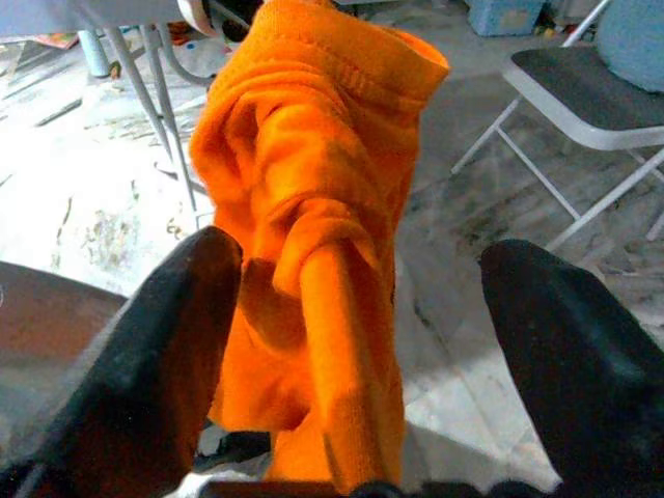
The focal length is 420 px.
6 centimetres — is the orange garment located at (321, 228) closer than that to the camera? Write 1 for yes and 0 for no.
Answer:
0
Say the depth of the surface at (526, 93).
Answer:
90 centimetres
Tell me the distance between the camera and the surface at (554, 291).
Answer:
7 centimetres
How far back from the surface at (251, 291) is the surface at (104, 194) along the optical axis?
Answer:
112 centimetres
